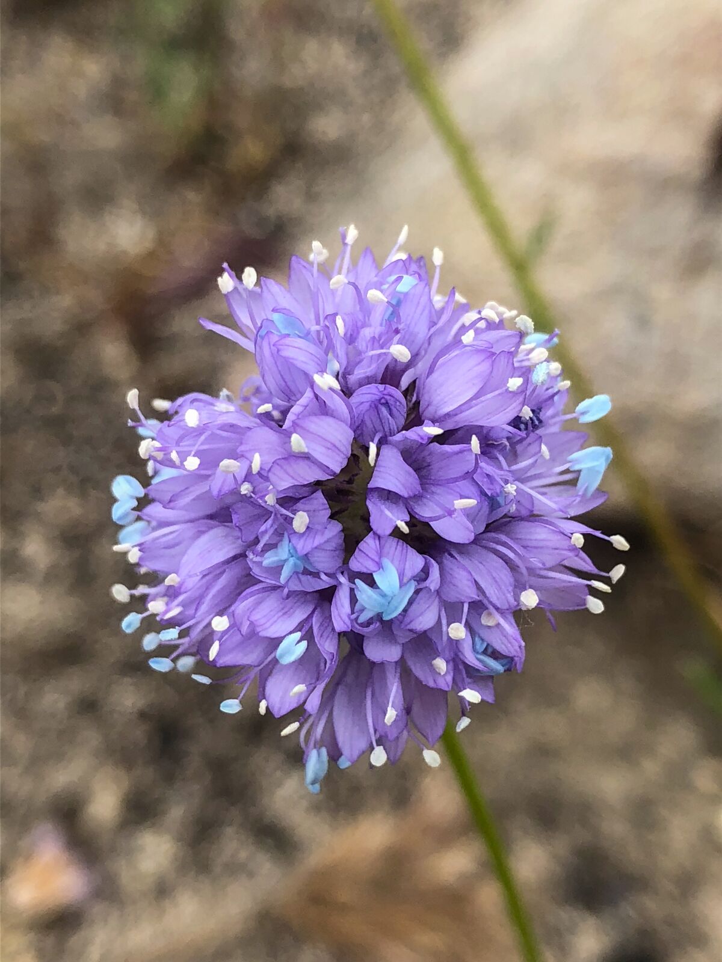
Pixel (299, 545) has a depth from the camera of 6.3 cm.
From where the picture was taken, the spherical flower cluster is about 6.8 cm away.
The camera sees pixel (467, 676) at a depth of 6.6 cm.
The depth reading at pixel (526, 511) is 6.7 cm.
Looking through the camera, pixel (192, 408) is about 6.8 cm away.
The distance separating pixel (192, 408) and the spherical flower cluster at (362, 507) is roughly 1.1 cm.
